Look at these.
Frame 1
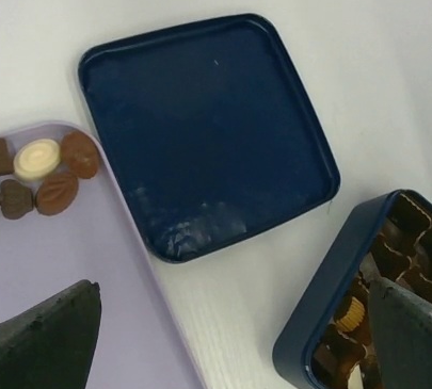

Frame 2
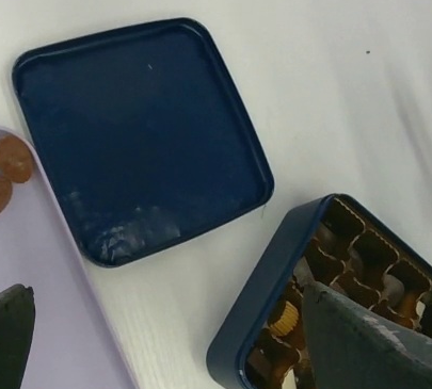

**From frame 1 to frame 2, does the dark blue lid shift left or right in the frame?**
left

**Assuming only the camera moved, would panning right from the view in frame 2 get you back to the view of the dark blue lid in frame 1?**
no

